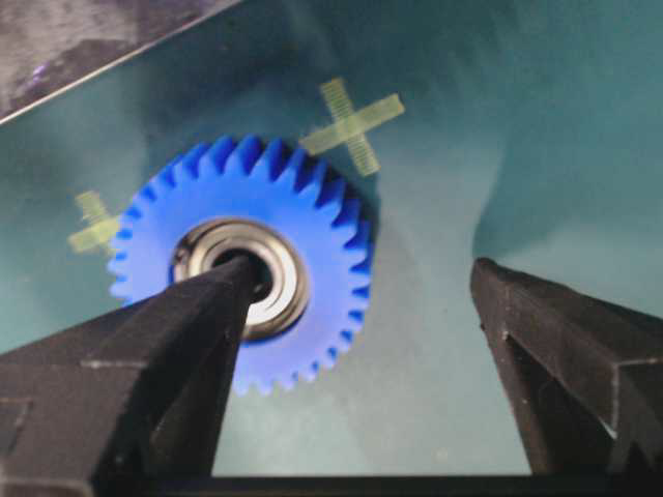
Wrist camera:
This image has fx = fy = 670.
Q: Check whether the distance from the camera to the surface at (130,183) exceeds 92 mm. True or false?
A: True.
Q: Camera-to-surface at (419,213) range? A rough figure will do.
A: Depth: 172 mm.
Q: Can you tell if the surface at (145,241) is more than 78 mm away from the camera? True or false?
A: True.
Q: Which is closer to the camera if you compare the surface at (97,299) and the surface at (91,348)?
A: Going with the surface at (91,348).
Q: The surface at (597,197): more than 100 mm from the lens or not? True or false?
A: True.
